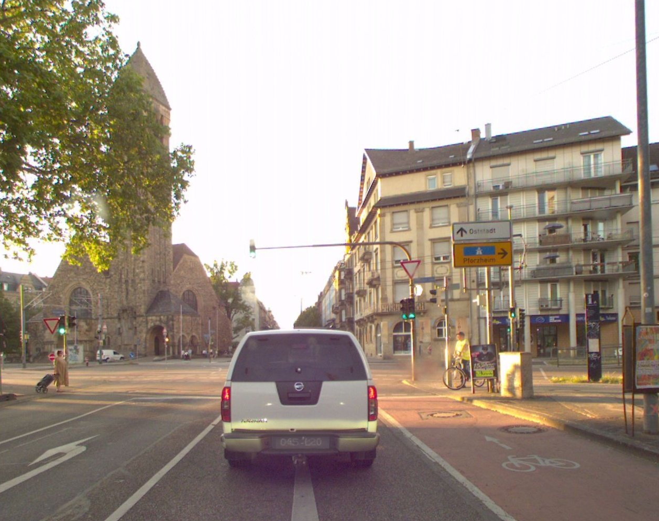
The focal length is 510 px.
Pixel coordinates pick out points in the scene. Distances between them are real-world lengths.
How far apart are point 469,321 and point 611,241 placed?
13253mm

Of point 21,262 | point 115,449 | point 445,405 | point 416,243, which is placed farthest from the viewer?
point 416,243

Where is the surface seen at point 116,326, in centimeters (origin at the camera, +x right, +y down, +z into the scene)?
(-3354, 1027, 7707)

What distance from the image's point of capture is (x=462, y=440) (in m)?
7.75

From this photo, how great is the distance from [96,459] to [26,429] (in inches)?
171

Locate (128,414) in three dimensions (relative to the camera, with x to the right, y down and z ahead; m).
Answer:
(-4.69, 3.50, 11.12)

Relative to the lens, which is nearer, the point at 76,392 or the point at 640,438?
the point at 640,438

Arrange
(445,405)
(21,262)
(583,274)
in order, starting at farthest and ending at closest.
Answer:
(583,274) > (21,262) > (445,405)

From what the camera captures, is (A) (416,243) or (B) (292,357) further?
(A) (416,243)

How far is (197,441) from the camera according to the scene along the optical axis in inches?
305

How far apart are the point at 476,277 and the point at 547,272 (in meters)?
5.97

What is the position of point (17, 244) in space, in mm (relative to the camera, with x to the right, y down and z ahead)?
(-15516, -738, 24730)

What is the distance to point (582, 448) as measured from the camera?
673 cm

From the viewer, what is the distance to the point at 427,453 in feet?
22.7

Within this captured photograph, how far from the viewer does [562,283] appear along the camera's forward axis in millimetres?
46982

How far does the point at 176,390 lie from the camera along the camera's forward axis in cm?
1720

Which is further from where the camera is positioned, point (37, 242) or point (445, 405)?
point (37, 242)

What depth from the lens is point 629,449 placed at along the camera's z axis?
6.46 m

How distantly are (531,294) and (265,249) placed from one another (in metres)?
32.9

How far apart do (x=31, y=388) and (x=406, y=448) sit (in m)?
19.6

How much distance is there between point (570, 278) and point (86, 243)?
132 ft

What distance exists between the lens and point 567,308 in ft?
153

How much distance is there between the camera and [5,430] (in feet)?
31.4
